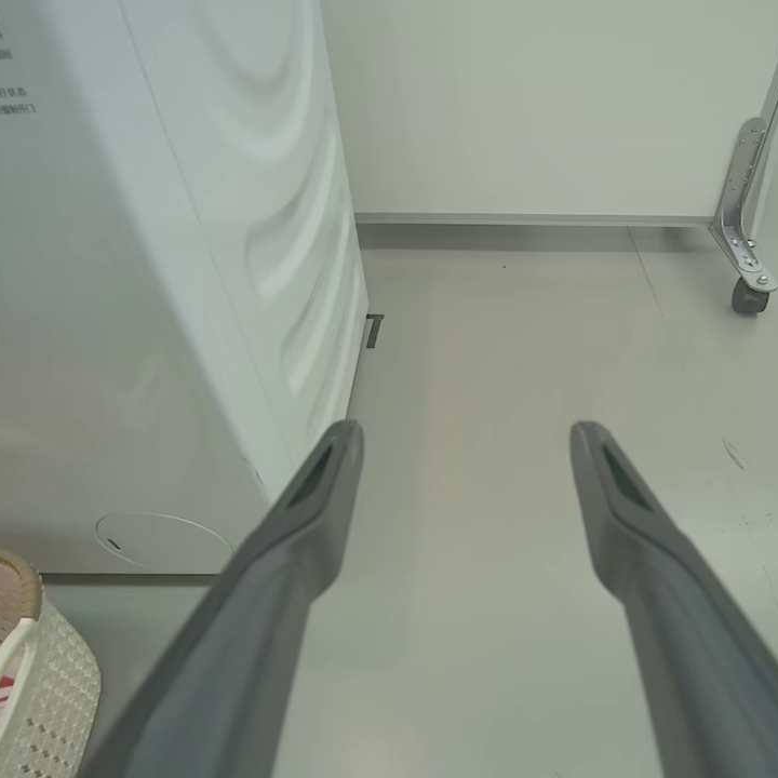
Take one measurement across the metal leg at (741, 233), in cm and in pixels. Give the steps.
Physical size: about 25.7 cm
Edge pixels: (737, 142), (746, 313)
Size in pixels = sqrt((746 - 737)^2 + (313 - 142)^2) = 171 px
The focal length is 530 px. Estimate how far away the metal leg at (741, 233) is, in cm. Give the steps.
Distance = focal length * physical size / size in pixels = 530 * 25.7 / 171 = 79.7 cm
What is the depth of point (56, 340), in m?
0.291
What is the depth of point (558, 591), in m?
0.510
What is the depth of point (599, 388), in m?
0.700
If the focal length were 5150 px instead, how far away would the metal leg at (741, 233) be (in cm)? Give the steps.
Distance = focal length * physical size / size in pixels = 5150 * 25.7 / 171 = 774.0 cm
